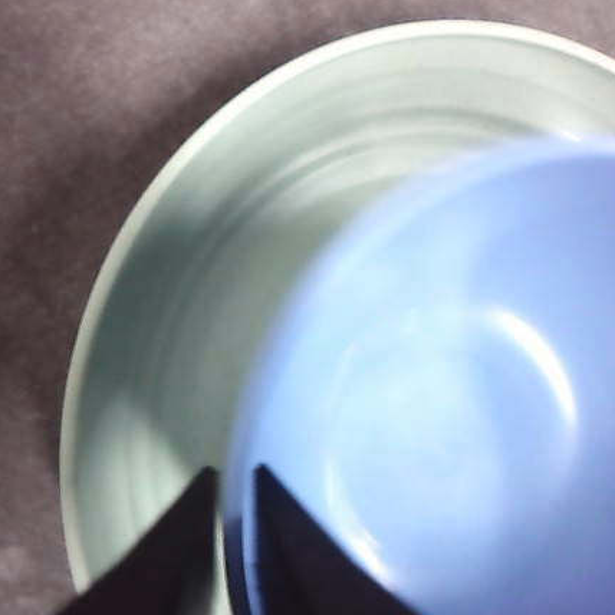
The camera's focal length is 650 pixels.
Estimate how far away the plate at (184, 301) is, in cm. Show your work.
True size ~ 16.5 cm
Opposite edges: (64, 411), (572, 43)
Size in the image = sqrt((572 - 64)**2 + (411 - 43)**2) = 627 px
Depth = focal length * true size / size in the image = 650 * 16.5 / 627 = 17.1 cm
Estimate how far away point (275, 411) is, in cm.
14.1
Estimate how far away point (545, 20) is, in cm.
19.1
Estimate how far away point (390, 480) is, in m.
0.158
